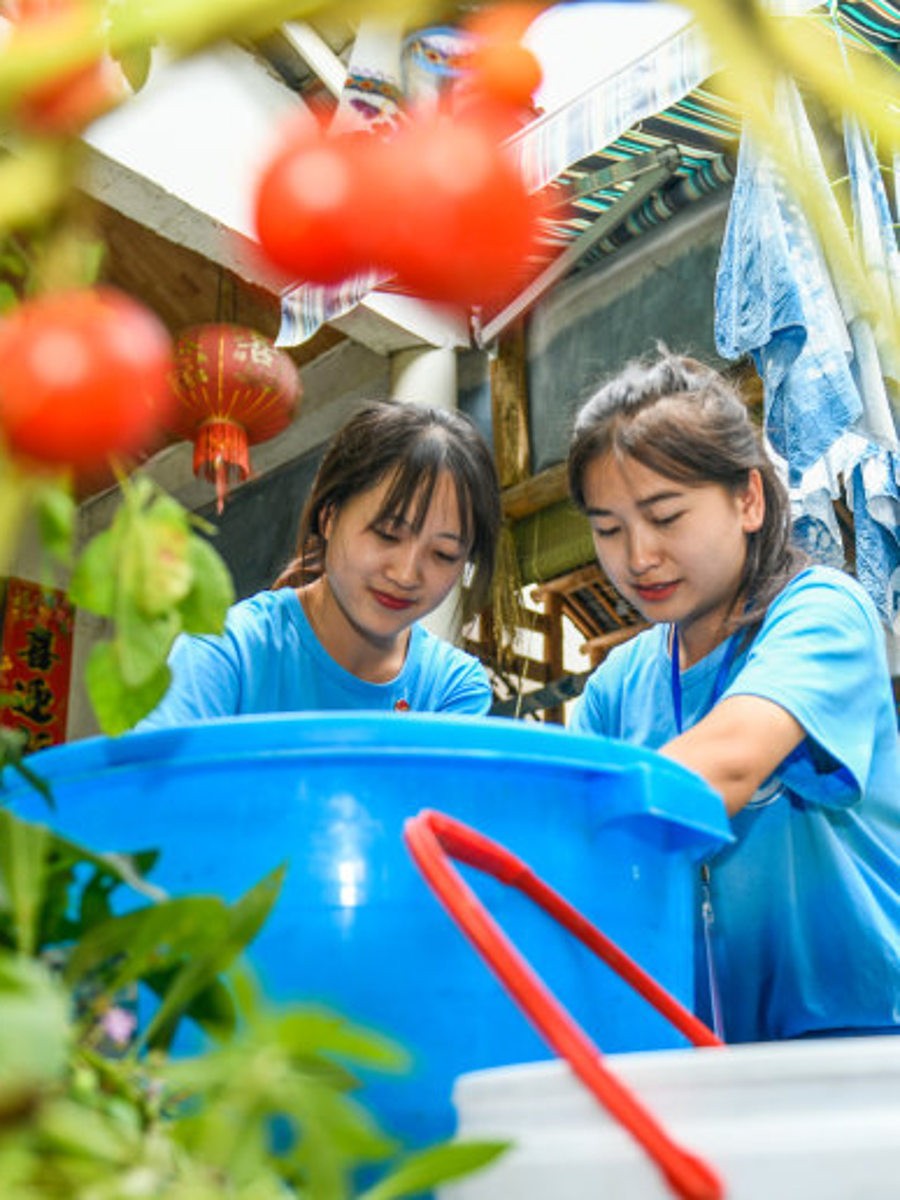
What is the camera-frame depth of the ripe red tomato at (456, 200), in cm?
22.8
